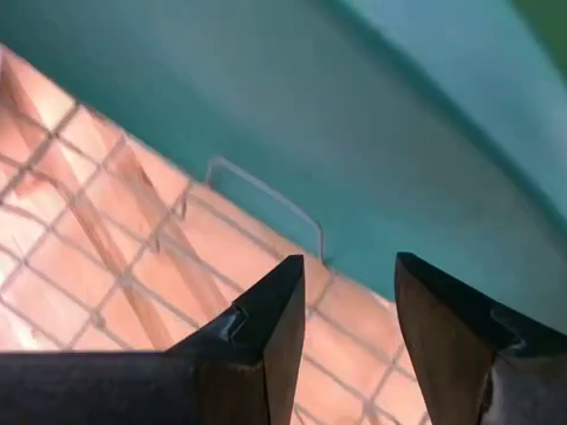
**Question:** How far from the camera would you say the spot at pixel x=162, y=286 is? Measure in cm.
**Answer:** 28.4cm or so.

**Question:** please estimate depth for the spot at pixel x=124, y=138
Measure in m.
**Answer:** Estimated at 0.309m.

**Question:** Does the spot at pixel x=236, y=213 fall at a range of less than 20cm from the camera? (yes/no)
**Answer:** No.

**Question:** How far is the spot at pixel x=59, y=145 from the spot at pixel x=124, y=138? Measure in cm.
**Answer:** ~5.0cm

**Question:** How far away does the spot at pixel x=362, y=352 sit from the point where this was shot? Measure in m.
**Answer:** 0.266m or so.

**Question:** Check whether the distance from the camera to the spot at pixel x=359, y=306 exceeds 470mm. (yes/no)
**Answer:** No.

